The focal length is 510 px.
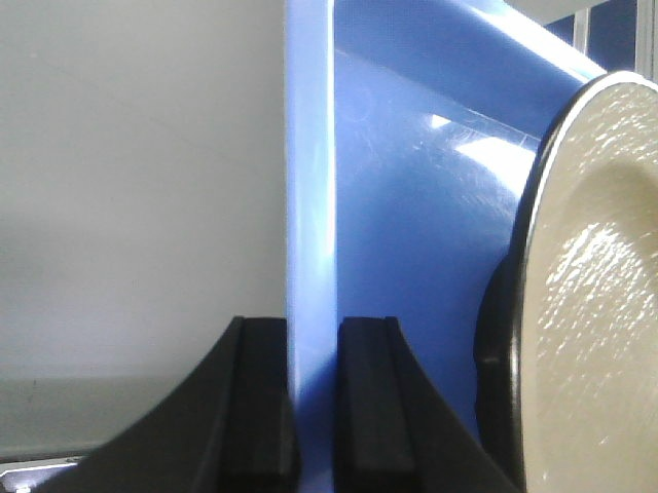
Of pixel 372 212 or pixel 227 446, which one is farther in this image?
pixel 372 212

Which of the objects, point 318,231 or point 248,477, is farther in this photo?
point 318,231

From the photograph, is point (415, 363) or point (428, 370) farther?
point (428, 370)

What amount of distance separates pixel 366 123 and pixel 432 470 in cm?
13.0

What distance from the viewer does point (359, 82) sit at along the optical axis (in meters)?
0.178

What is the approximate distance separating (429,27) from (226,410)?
0.146 meters

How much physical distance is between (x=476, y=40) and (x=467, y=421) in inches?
5.58

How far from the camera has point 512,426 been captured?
117mm

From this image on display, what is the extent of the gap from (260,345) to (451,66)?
138 millimetres

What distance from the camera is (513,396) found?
11.6 cm

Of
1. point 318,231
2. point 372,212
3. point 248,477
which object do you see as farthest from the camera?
point 372,212

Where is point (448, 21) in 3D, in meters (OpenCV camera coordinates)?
(0.045, -0.069, 0.173)

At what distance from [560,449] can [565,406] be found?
0.61 inches

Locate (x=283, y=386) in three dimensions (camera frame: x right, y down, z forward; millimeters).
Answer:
(-6, 27, 84)

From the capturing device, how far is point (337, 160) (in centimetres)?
17.6

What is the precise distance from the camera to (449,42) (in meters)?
0.180

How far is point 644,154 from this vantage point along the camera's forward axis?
20.2 centimetres

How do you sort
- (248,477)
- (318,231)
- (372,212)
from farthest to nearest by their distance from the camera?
(372,212), (318,231), (248,477)

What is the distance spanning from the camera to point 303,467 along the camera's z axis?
92 millimetres

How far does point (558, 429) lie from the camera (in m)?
0.188

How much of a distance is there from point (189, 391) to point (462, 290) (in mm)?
145

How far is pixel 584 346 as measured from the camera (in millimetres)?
202

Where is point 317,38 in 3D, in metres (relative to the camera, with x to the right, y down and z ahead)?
(0.000, -0.042, 0.115)
